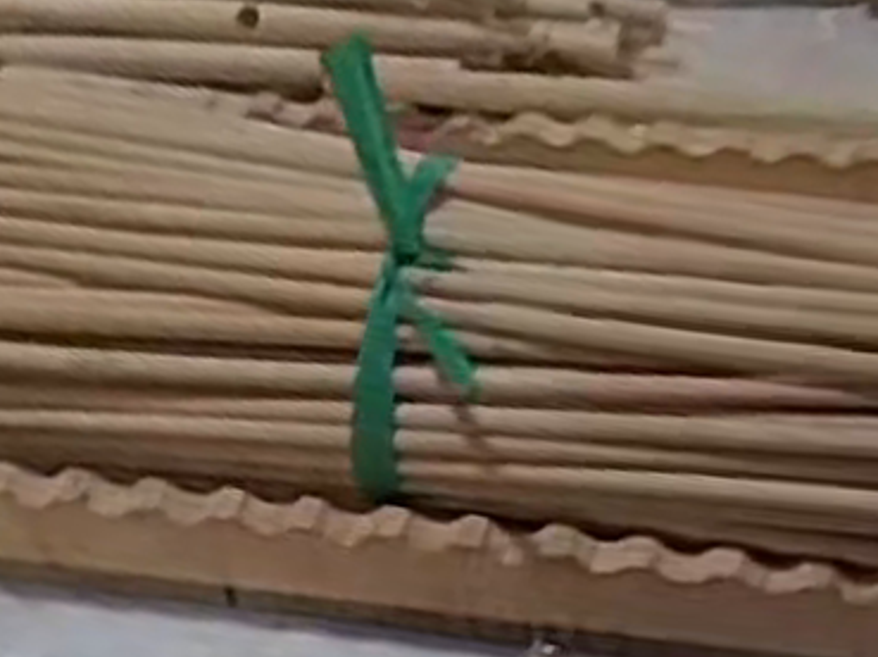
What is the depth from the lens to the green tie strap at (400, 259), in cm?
88.6
